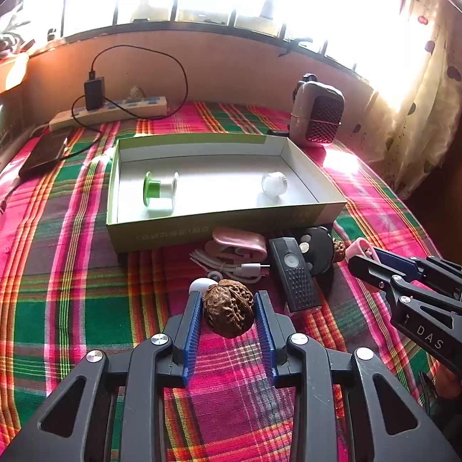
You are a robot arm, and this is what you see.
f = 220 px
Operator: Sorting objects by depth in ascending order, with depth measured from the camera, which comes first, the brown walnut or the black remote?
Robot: The brown walnut
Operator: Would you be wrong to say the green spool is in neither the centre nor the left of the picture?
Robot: Yes
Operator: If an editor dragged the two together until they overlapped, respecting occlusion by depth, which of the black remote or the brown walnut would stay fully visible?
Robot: The brown walnut
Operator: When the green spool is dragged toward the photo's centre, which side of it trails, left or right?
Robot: Left
